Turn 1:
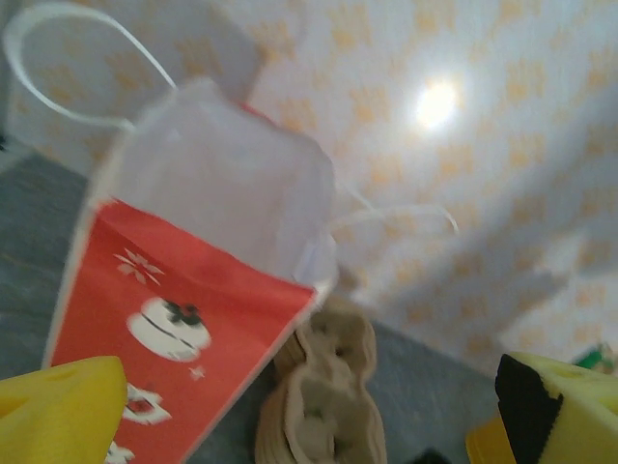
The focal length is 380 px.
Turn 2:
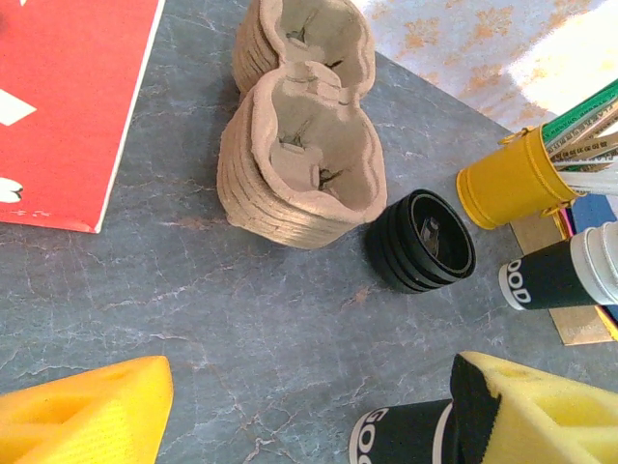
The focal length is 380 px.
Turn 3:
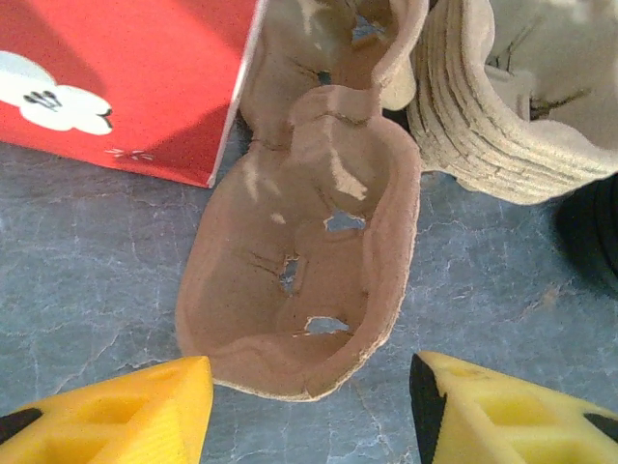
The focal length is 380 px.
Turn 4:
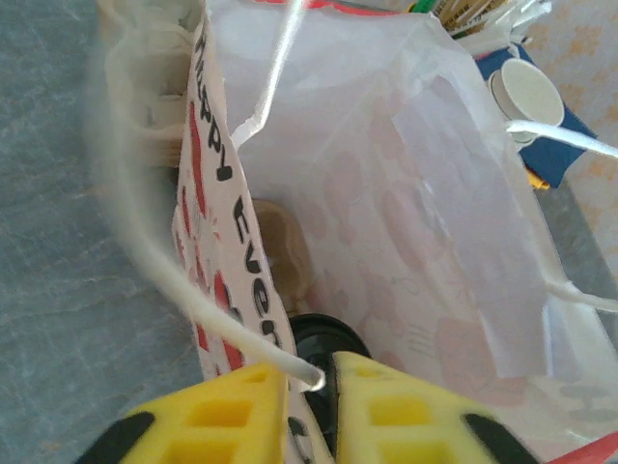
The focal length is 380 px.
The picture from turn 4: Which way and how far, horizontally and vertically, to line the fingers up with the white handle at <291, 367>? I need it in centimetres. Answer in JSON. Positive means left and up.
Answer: {"left_cm": 0.4, "up_cm": 0.9}
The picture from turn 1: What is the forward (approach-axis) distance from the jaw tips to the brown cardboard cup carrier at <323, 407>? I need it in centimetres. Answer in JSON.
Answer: {"value_cm": 19.8}
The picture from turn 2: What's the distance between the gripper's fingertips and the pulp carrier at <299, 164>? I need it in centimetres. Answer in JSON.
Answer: {"value_cm": 21.3}
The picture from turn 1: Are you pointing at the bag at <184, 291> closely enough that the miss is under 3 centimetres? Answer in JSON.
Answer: {"value": false}
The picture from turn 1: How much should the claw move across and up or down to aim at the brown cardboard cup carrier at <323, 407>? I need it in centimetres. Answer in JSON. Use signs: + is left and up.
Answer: {"left_cm": -1.6, "up_cm": -25.3}
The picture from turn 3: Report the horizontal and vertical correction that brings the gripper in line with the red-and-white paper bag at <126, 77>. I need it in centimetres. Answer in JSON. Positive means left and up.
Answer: {"left_cm": 5.2, "up_cm": 6.5}
